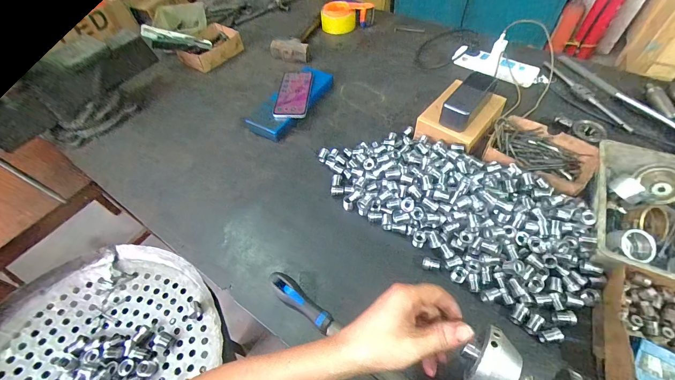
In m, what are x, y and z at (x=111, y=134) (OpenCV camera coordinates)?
(-0.506, -0.124, 0.672)

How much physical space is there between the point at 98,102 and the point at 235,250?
19.07 inches

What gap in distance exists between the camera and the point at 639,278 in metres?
0.41

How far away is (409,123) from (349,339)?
0.54m

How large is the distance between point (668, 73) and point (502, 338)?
83.40 inches

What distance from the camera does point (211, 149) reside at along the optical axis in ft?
2.20

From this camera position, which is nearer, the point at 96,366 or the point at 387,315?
the point at 387,315

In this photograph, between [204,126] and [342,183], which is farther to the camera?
[204,126]

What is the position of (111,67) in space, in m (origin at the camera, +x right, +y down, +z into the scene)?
(-0.547, -0.295, 0.730)

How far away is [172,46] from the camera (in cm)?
85.9

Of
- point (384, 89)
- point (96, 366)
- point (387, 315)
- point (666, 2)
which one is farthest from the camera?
point (666, 2)

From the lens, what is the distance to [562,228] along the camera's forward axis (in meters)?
0.47

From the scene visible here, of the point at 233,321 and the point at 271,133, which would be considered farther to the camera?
the point at 233,321

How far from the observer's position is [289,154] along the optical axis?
0.64m

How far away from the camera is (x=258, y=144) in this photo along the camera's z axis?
0.67m

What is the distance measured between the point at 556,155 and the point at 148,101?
0.94 metres

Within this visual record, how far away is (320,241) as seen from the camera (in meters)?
0.51

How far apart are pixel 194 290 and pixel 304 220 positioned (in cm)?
22.5

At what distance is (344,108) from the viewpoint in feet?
2.39

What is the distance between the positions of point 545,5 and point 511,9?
6.76 inches

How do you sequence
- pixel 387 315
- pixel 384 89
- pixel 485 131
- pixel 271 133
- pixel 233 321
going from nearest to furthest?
1. pixel 387 315
2. pixel 485 131
3. pixel 271 133
4. pixel 384 89
5. pixel 233 321

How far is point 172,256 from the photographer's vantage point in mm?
547

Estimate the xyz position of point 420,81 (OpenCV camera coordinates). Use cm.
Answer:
(21.9, -28.5, 79.0)
